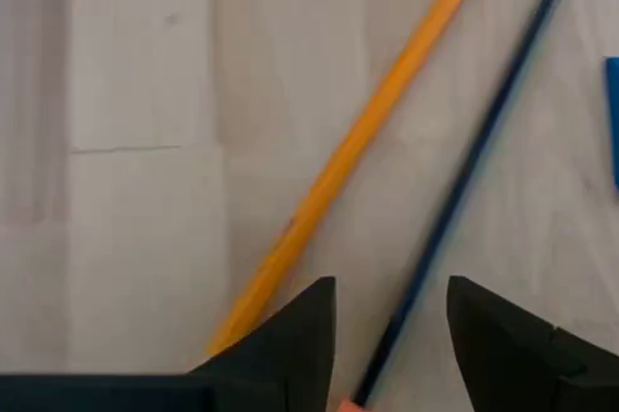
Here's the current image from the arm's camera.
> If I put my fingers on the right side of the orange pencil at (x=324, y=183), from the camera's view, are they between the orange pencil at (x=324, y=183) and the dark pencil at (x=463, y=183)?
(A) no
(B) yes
B
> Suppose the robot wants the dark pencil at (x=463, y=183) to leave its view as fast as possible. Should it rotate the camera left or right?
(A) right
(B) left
B
